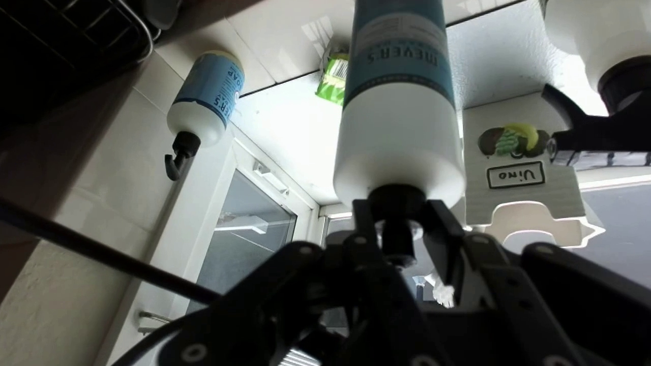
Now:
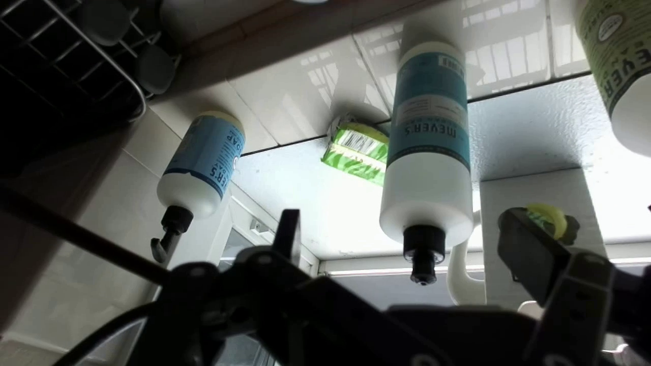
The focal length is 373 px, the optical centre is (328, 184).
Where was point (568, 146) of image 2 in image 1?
[540, 66]
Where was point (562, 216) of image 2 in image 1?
[534, 131]
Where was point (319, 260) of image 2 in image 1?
[319, 205]
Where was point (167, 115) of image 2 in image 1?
[171, 58]
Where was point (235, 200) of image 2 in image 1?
[237, 141]
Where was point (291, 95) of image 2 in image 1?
[285, 29]
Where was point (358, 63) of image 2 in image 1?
out of view
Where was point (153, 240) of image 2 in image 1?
[167, 156]
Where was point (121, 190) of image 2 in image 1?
[134, 124]
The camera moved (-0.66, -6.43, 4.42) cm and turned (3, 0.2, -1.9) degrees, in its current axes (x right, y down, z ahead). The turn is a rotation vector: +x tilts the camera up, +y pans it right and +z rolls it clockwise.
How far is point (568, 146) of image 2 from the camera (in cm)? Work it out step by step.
In image 1: (540, 66)
Lens distortion: small
Without the rotation = (540, 66) rotated by (-3, -0.2, 1.9) degrees = (539, 94)
Shift in y = 94 - 146 = -52 px
Pixels from centre = 94 - 184 = -90 px
Depth = (focal length * move down - pixels from centre * move ahead) / shift = (373 * (-6.43) - (-90) * 4.42) / (-52) = (-2398.39 - (-397.8)) / (-52) = -2000.59 / (-52) = 38.5 cm
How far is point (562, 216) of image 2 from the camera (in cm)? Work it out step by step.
In image 1: (534, 131)
Lens distortion: small
Without the rotation = (534, 131) rotated by (-3, -0.2, 1.9) degrees = (532, 158)
Shift in y = 158 - 216 = -58 px
Pixels from centre = 158 - 184 = -26 px
Depth = (focal length * move down - pixels from centre * move ahead) / shift = (373 * (-6.43) - (-26) * 4.42) / (-58) = (-2398.39 - (-114.92)) / (-58) = -2283.47 / (-58) = 39.4 cm
